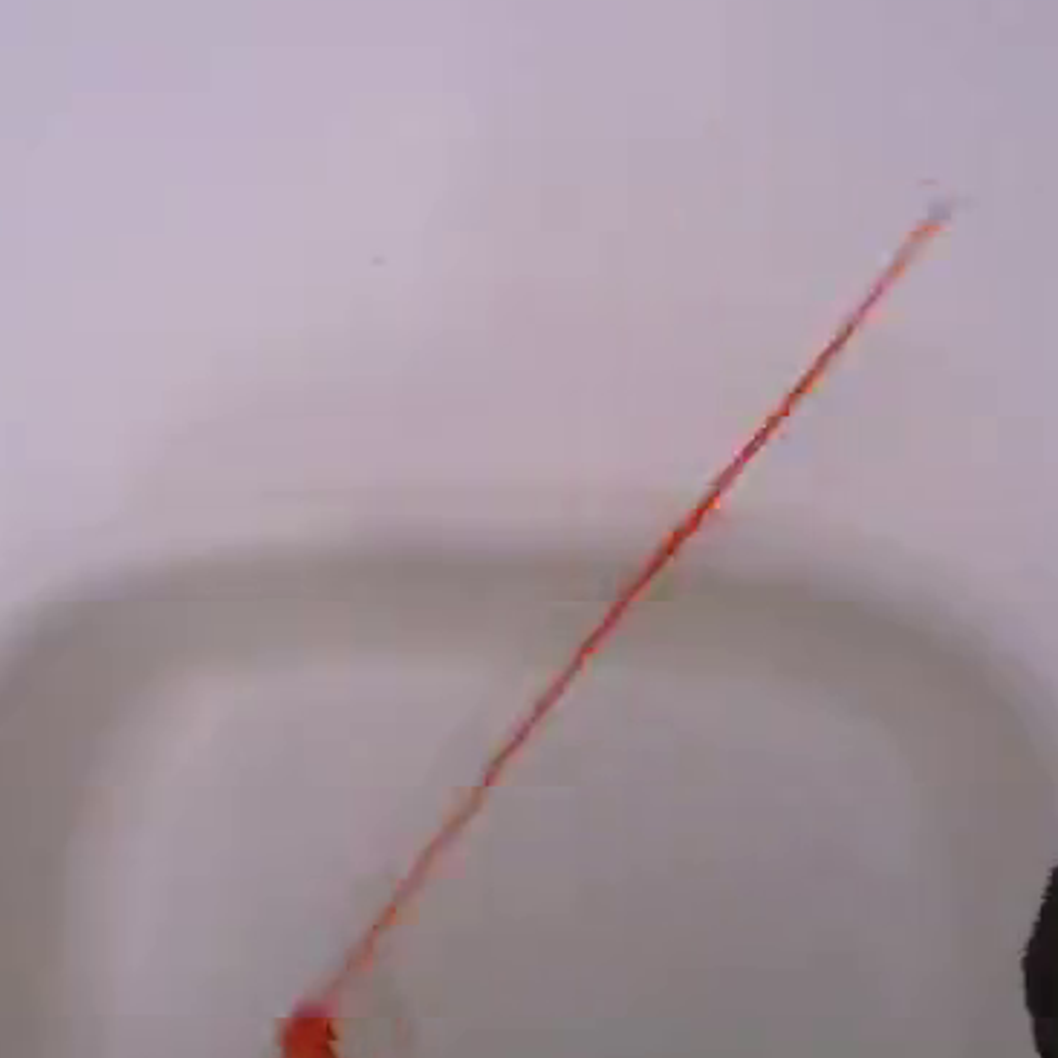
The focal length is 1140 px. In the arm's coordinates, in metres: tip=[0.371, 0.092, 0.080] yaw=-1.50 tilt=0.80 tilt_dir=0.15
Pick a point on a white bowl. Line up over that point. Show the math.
White bowl: at (145, 611)
Spot straight below the gripper: (561, 932)
Gap right in the picture ~ -0.071 m
Gap up in the picture ~ 0.054 m
Picture right, in the arm's axes = (cos(yaw), sin(yaw)) = (cos(-1.50), sin(-1.50)) = (0.071, -0.997)
Picture up, in the arm's axes = (-sin(yaw), cos(yaw)) = (0.997, 0.071)
Move = gap right * picture right + gap up * picture up = -0.071 * (0.071, -0.997) + 0.054 * (0.997, 0.071) = (0.049, 0.075) m
Target = tip + move = (0.371, 0.092) + (0.049, 0.075) = (0.420, 0.167) m
Distance to move = sqrt(0.049**2 + 0.075**2) = 0.090 m
Lined up before the move (within 0.02 m)? 0.090 >= 0.02, so no
